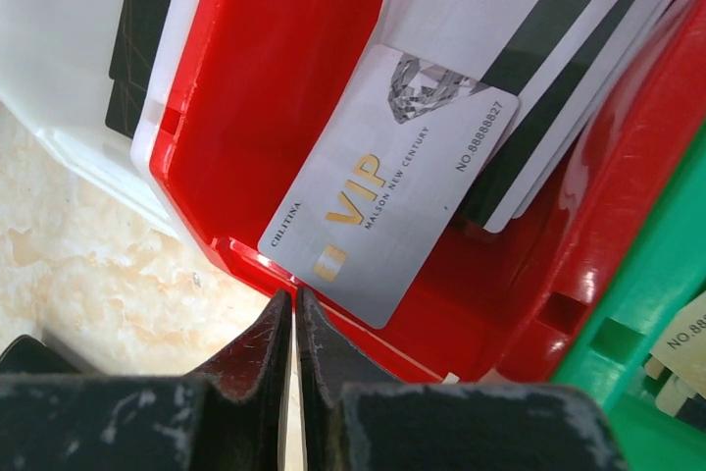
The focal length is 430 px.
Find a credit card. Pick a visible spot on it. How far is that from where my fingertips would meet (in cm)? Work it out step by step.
Where the fingertips would meet: at (294, 297), depth ≈ 14.9 cm
Credit card: at (420, 120), depth ≈ 14.0 cm
Forward = object depth - fingertip depth = 14.0 - 14.9 = -0.9 cm
Right of the fingertips ≈ 4.2 cm
Down from the fingertips ≈ -5.9 cm
Straight-line distance = √(forward² + right² + down²) = √((-0.9)² + 4.2² + (-5.9)²) = 7.3 cm
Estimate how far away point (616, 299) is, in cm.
7.8
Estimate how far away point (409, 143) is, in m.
0.14
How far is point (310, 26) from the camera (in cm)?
14.6
